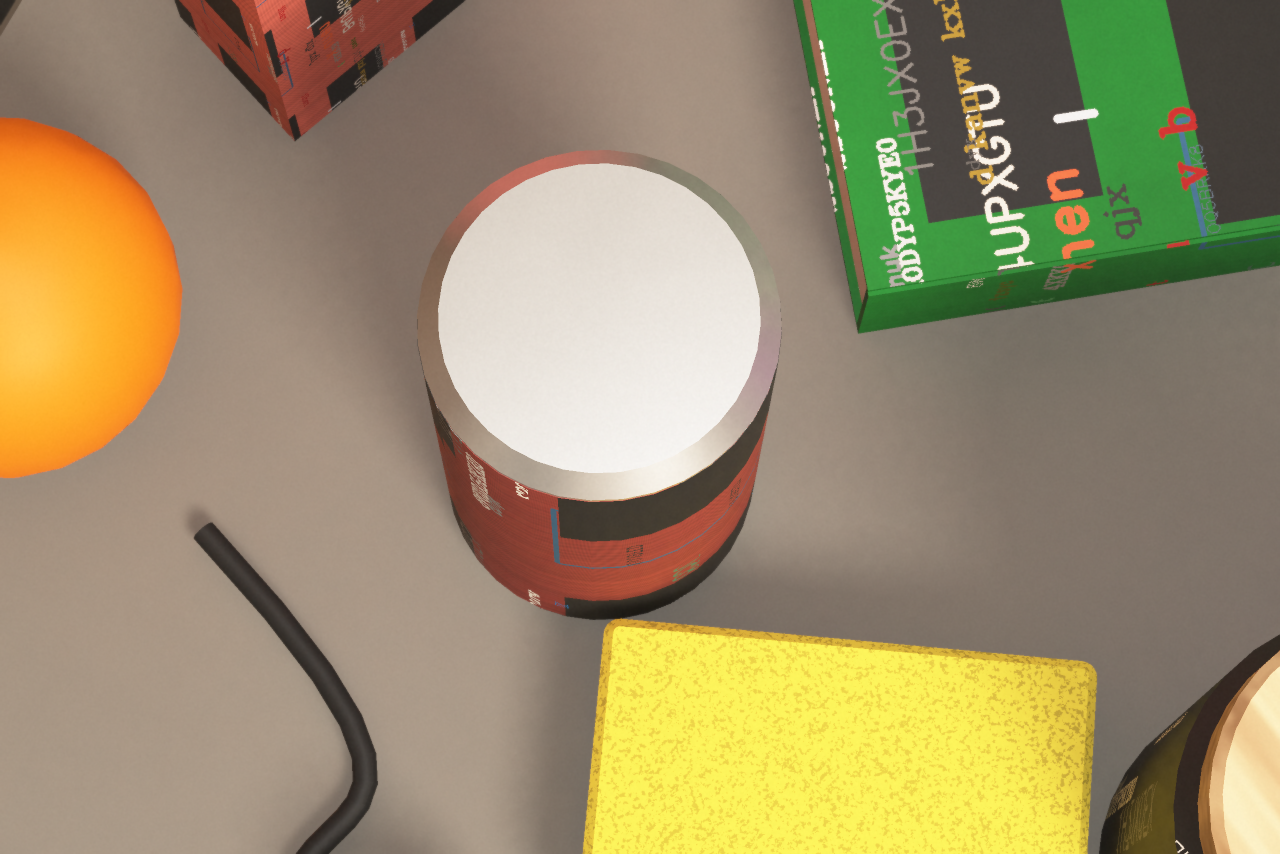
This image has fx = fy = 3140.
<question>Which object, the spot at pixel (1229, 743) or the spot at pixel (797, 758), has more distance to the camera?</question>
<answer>spot at pixel (797, 758)</answer>
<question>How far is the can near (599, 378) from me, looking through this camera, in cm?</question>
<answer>56.0</answer>
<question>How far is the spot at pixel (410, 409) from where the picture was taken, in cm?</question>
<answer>68.5</answer>
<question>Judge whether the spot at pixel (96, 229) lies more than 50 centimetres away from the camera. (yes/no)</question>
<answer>yes</answer>
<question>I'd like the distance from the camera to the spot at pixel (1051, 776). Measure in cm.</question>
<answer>64.0</answer>
